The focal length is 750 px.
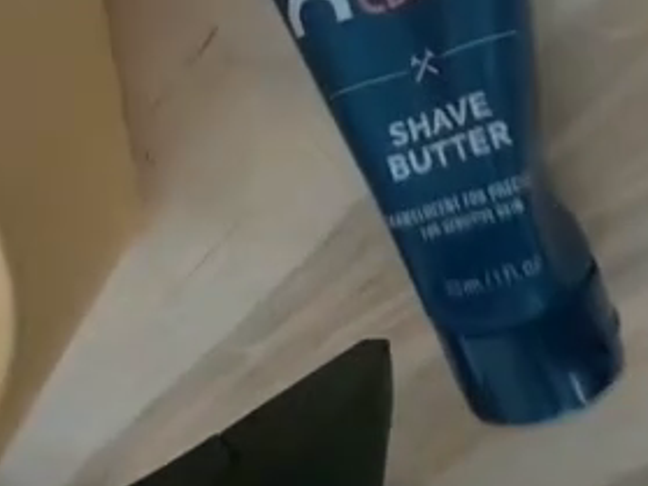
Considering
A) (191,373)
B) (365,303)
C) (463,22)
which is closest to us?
(463,22)

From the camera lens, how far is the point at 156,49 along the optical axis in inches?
5.58

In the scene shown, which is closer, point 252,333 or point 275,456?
point 275,456

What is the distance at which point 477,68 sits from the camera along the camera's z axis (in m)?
0.102

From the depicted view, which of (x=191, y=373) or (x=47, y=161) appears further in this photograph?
(x=191, y=373)

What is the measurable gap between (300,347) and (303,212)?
35 mm

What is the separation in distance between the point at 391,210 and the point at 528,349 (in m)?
0.032

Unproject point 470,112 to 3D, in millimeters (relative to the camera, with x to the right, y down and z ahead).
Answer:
(21, -18, 104)

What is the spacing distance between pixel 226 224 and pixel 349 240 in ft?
0.082

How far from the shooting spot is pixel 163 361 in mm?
184

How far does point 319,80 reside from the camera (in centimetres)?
10.9

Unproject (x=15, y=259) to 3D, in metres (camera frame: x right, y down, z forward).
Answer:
(-0.038, 0.002, 0.104)

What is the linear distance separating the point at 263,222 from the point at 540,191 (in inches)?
2.47

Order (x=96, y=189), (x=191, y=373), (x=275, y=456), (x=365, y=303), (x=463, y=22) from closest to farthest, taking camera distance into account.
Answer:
(x=275, y=456), (x=463, y=22), (x=96, y=189), (x=365, y=303), (x=191, y=373)

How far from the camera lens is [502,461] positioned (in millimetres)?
175

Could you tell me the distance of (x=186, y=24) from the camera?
13.7 cm

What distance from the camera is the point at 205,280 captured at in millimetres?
168

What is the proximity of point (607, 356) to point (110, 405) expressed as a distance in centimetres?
12.5

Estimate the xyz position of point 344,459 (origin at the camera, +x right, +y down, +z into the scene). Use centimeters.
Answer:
(0.3, 2.3, 8.2)

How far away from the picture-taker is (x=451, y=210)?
0.362ft

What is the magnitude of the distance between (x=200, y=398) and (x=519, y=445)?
75 millimetres

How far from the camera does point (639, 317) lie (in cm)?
14.4

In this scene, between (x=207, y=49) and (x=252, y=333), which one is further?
(x=252, y=333)
